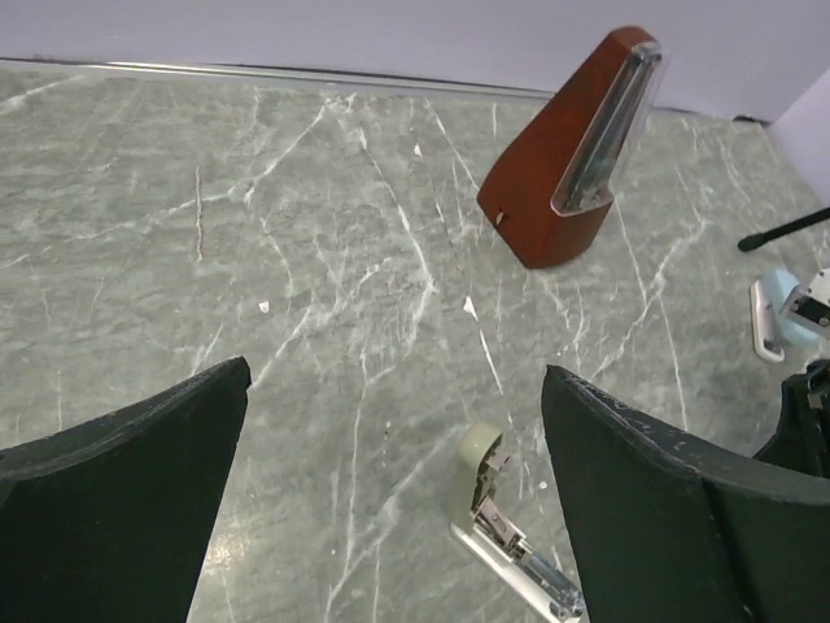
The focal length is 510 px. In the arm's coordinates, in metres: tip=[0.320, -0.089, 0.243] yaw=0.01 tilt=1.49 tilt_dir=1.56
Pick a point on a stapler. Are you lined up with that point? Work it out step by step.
Stapler: at (480, 525)
Where the gripper would land if it went straight down: (314, 530)
Gap right in the picture ≈ 0.106 m
Gap up in the picture ≈ 0.007 m
Picture right, in the arm's axes = (cos(yaw), sin(yaw)) = (cos(0.01), sin(0.01)) = (1.000, 0.010)
Picture up, in the arm's axes = (-sin(yaw), cos(yaw)) = (-0.010, 1.000)
Move = gap right * picture right + gap up * picture up = 0.106 * (1.000, 0.010) + 0.007 * (-0.010, 1.000) = (0.106, 0.008) m
Goal = tip + move = (0.320, -0.089) + (0.106, 0.008) = (0.426, -0.081) m
Distance to move = sqrt(0.106^2 + 0.008^2) = 0.106 m
Lined up (within 0.02 m)? 0.106 >= 0.02, so no
